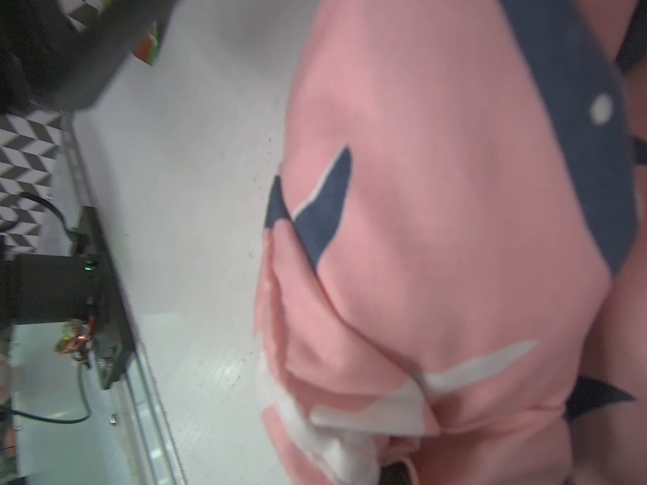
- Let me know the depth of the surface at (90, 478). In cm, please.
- ~34.7 centimetres
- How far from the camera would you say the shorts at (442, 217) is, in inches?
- ~2.3 inches
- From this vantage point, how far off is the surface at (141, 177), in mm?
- ~294 millimetres
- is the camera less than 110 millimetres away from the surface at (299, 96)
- Yep
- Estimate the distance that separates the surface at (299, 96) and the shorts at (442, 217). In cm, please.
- ~3.7 centimetres
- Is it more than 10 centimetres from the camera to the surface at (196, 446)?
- Yep
